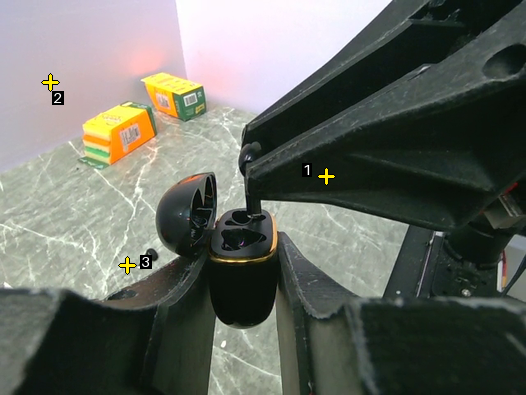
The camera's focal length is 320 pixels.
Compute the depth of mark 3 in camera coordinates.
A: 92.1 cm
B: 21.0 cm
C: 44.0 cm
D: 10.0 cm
C
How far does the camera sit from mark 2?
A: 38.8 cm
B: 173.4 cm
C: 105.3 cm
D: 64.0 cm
D
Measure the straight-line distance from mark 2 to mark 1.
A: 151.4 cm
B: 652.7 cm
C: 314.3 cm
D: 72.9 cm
D
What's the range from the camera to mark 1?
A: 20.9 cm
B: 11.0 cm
B
